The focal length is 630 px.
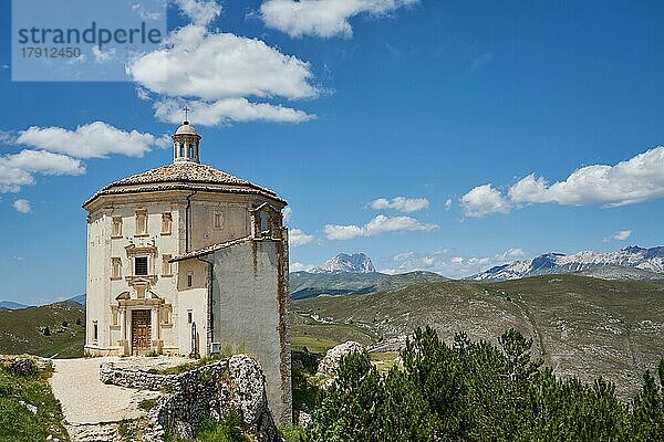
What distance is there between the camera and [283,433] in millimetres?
38906

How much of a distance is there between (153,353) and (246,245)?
968cm

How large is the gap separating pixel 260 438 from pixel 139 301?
1346cm

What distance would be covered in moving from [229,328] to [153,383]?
6.72 meters

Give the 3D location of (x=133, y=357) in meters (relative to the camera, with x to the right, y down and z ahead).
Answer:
(-12.68, 8.72, 40.41)

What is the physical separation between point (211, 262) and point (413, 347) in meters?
13.6

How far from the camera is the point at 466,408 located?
27.5m

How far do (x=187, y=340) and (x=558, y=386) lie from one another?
22880mm

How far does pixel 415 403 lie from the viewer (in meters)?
25.9

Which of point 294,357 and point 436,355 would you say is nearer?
point 436,355

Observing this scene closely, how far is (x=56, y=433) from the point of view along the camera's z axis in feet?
89.1

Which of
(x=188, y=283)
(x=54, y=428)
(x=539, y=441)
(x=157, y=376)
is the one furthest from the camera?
(x=188, y=283)

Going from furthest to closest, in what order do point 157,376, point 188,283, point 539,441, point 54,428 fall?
point 188,283
point 157,376
point 54,428
point 539,441

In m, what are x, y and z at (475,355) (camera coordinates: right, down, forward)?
(7.33, 6.88, 32.41)

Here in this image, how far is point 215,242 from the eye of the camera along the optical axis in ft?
141

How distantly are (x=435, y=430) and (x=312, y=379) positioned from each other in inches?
766

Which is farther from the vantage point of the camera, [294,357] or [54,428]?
[294,357]

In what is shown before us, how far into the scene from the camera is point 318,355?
49.4 metres

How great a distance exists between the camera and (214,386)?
115ft

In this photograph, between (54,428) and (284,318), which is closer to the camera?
(54,428)

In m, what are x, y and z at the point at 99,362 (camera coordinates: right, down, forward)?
(-14.07, 8.59, 38.25)

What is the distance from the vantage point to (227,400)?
116 ft

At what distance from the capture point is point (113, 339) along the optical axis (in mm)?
43344
